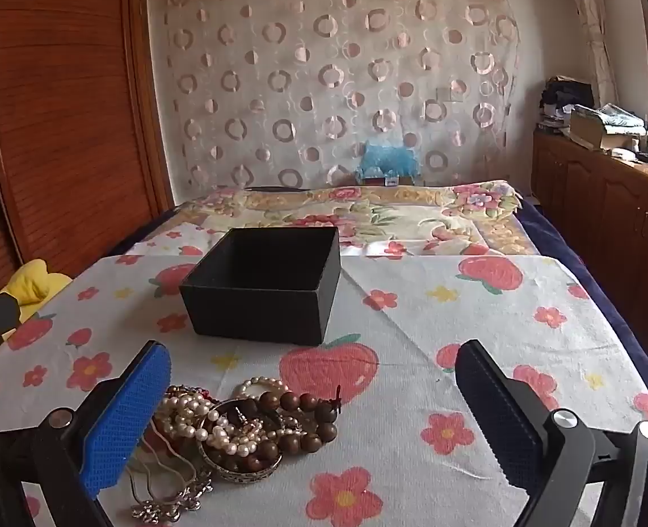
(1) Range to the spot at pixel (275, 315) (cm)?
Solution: The spot at pixel (275, 315) sits about 29.0 centimetres away.
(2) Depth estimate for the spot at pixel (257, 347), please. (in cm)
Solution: Approximately 30.4 centimetres.
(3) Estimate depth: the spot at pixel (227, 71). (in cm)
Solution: That's 193.4 centimetres.
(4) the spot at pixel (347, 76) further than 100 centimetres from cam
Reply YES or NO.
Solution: YES
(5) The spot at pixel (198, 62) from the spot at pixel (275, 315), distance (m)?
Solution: It comes to 2.251 metres.
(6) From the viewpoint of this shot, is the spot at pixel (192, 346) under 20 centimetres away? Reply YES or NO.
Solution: NO
